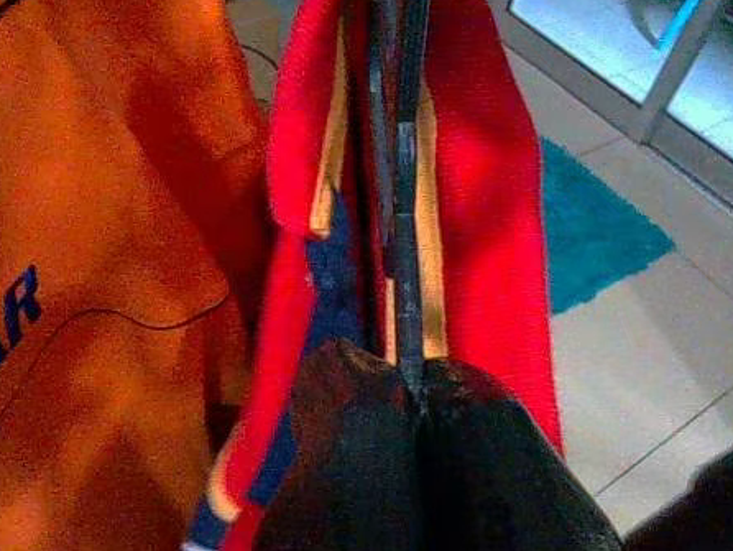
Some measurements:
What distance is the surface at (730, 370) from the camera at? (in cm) about 101.1 cm
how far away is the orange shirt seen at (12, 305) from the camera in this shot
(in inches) about 8.5 in
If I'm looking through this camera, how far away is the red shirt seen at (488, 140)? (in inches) about 5.8 in
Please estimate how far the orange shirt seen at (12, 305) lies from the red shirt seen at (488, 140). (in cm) about 16.3 cm
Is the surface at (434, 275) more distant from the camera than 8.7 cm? yes
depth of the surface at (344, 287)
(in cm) about 13.5 cm
